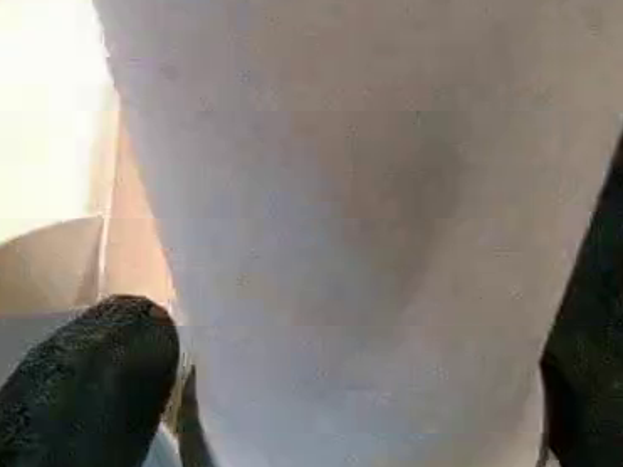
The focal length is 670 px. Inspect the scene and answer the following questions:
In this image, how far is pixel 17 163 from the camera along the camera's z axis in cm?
25.4

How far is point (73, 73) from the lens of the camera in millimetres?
300

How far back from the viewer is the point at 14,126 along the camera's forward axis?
0.272 m

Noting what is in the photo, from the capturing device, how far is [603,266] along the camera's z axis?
224 mm

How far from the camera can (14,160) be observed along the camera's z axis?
0.837ft

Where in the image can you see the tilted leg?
(376,207)

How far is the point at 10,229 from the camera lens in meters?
0.225

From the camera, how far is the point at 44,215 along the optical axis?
0.230 meters
